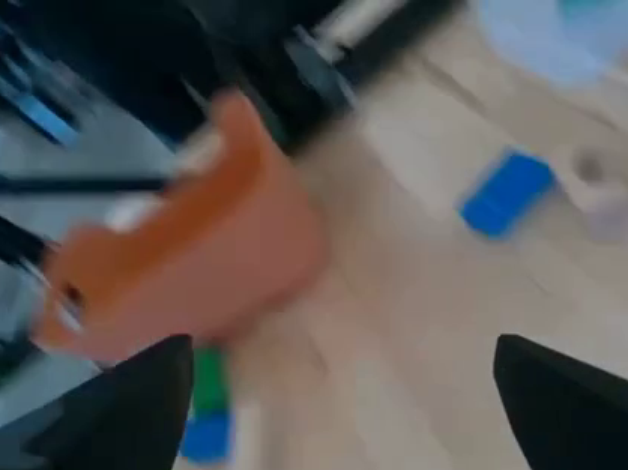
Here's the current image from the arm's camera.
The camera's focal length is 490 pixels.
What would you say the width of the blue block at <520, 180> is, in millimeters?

39 mm

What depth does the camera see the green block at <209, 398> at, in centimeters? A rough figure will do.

41 cm

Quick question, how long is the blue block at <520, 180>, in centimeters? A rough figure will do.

7 cm

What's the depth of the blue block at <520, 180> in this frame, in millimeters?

352 mm

